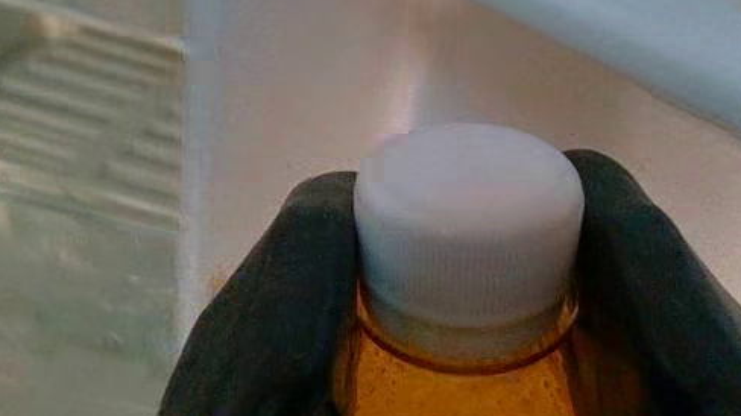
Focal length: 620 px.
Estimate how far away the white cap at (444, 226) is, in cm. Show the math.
Physical span ≈ 2.6 cm
Endpoints: (357, 226), (579, 226)
Apparent span = 579 − 357 = 222 px
Distance = focal length × physical span ÷ apparent span = 620 × 2.6 ÷ 222 = 7.3 cm
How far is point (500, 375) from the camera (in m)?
0.07
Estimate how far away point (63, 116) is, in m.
0.53
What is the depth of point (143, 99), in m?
0.58
